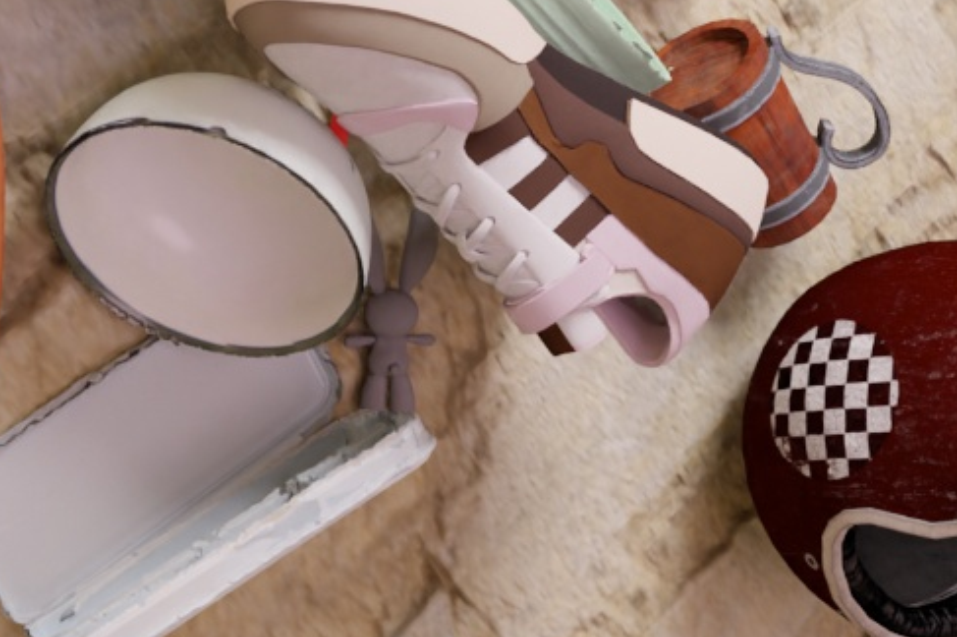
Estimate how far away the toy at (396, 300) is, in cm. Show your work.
Edge pixels: (416, 208), (372, 410)
Real span ≈ 10.7 cm
Span in the image = sqrt((416 - 372)^2 + (410 - 208)^2) = 207 px
Focal length ≈ 1800 px
Distance = focal length * real span / span in the image = 1800 * 10.7 / 207 = 93.0 cm
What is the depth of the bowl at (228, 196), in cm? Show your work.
Edge pixels: (46, 212), (371, 212)
Real span ≈ 15.0 cm
Span in the image = 371 - 46 = 325 px
Distance = focal length * real span / span in the image = 1800 * 15.0 / 325 = 83.1 cm
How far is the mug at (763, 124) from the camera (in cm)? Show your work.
Edge pixels: (686, 31), (818, 224)
Real span ≈ 13.2 cm
Span in the image = sqrt((818 - 686)^2 + (224 - 31)^2) = 234 px
Distance = focal length * real span / span in the image = 1800 * 13.2 / 234 = 101.5 cm
